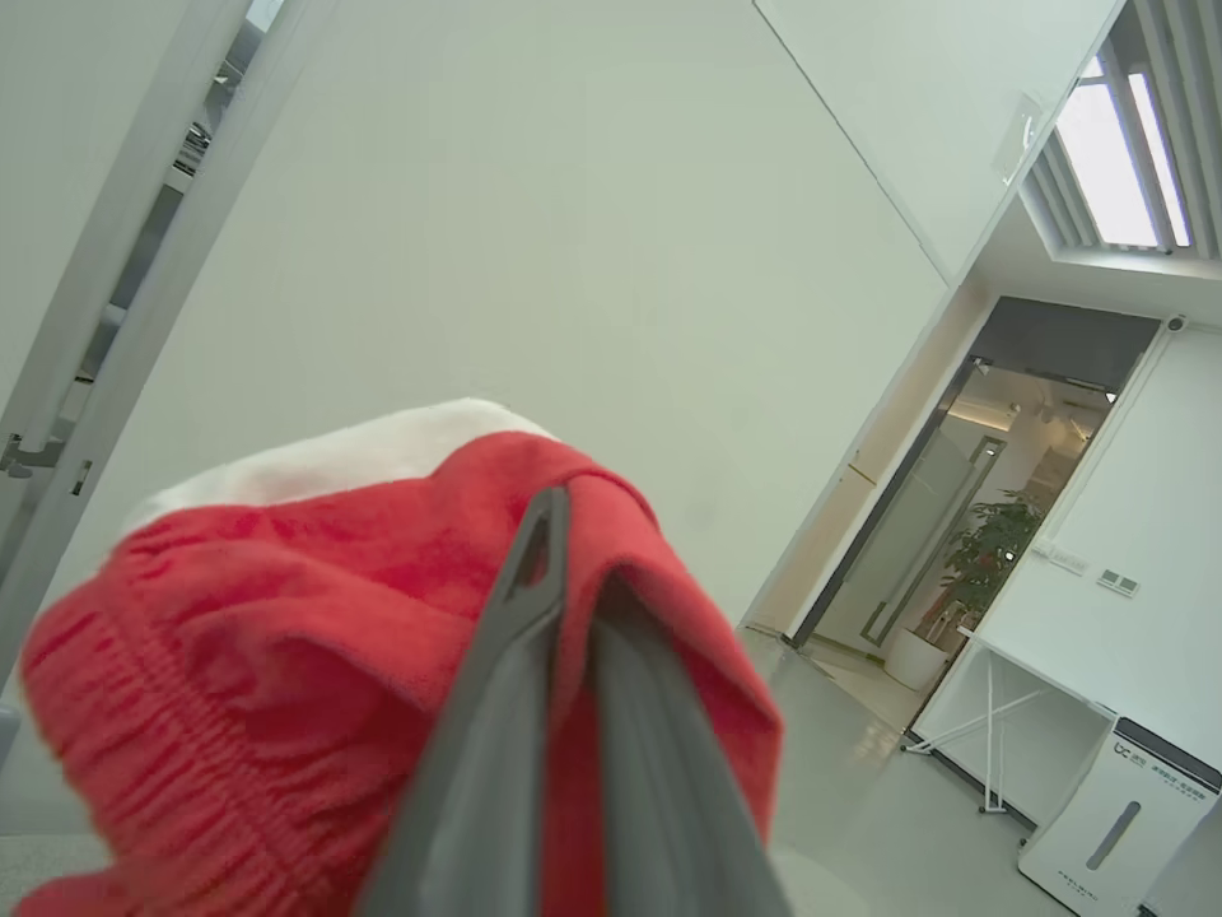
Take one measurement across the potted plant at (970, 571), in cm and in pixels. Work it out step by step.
Real size ≈ 137.9 cm
Endpoints: (902, 682), (1021, 492)
Apparent size = √((1021 − 902)² + (682 − 492)²) = 224 px
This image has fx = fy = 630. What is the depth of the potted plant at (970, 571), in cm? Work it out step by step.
Depth = focal length × real size / apparent size = 630 × 137.9 / 224 = 387.8 cm
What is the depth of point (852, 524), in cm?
347.4
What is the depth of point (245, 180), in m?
0.50
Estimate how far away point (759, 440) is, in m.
0.88
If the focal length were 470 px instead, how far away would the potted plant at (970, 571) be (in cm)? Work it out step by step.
Depth = focal length × real size / apparent size = 470 × 137.9 / 224 = 289.3 cm
